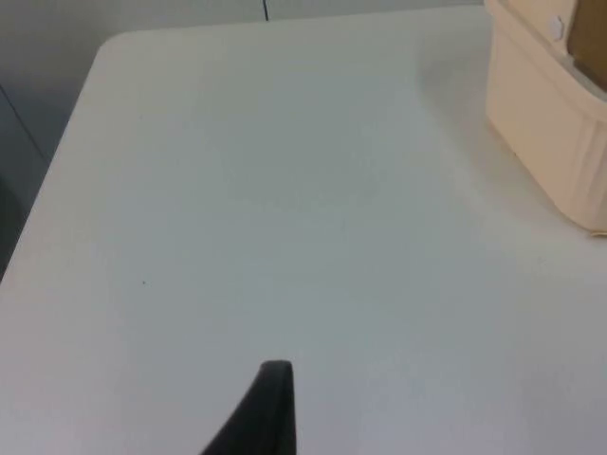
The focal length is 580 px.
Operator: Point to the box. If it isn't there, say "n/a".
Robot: (541,143)
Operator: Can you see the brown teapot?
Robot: no
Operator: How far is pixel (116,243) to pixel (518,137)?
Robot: About 376 mm.
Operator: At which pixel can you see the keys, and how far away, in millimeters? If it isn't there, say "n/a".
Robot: n/a
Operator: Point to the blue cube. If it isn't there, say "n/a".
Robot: n/a
